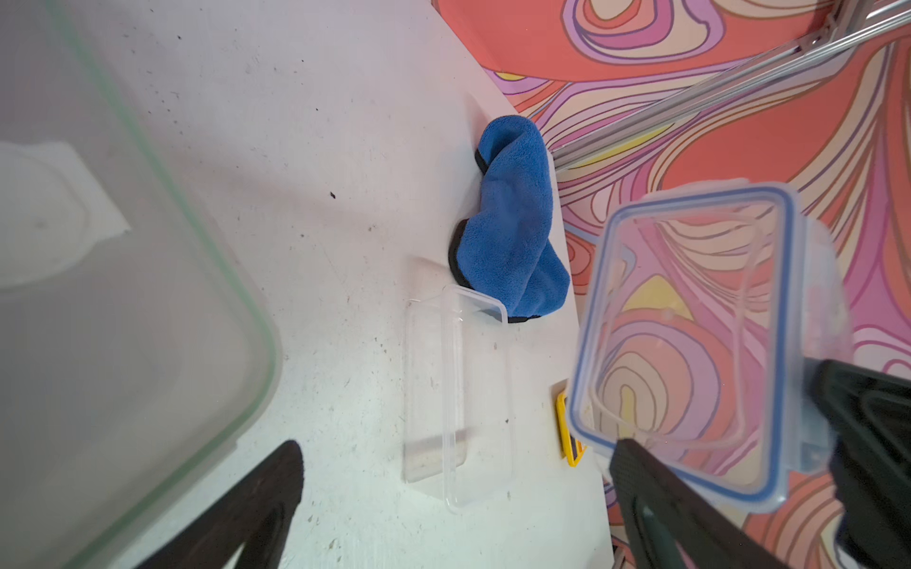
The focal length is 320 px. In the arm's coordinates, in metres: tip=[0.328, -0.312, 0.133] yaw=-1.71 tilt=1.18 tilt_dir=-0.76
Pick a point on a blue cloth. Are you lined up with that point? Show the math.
Blue cloth: pixel (513, 231)
Going straight down, the gripper lands at: (267, 445)
Offset right in the picture ≈ 0.213 m
Offset up in the picture ≈ 0.197 m
Picture right, in the arm's axes = (cos(yaw), sin(yaw)) = (cos(-1.71), sin(-1.71)) = (-0.139, -0.990)
Picture up, in the arm's axes = (-sin(yaw), cos(yaw)) = (0.990, -0.139)
Move = offset right · picture right + offset up · picture up = 0.213 · (-0.139, -0.990) + 0.197 · (0.990, -0.139) = (0.165, -0.238) m
New position = tip + move = (0.328, -0.312) + (0.165, -0.238) = (0.493, -0.550) m
Length of the move = √(0.165² + (-0.238)²) = 0.290 m
Lined up (within 0.02 m)? 0.290 ≥ 0.02, so no
